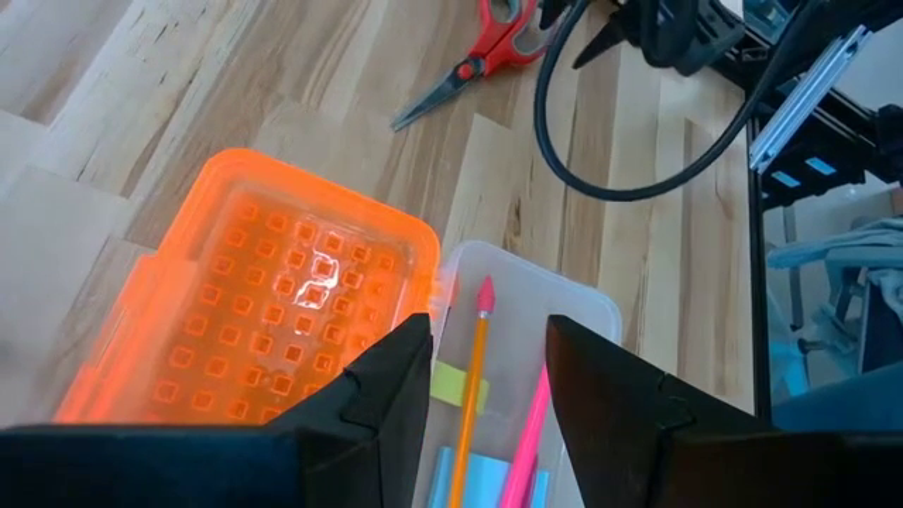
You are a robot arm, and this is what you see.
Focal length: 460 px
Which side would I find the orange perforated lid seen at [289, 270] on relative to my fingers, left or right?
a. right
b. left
b. left
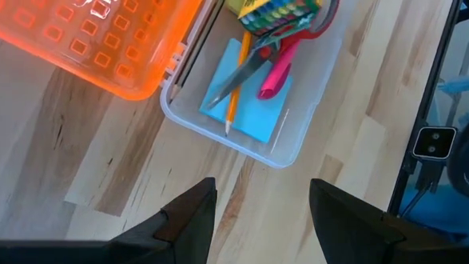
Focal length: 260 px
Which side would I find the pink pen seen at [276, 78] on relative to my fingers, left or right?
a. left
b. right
b. right
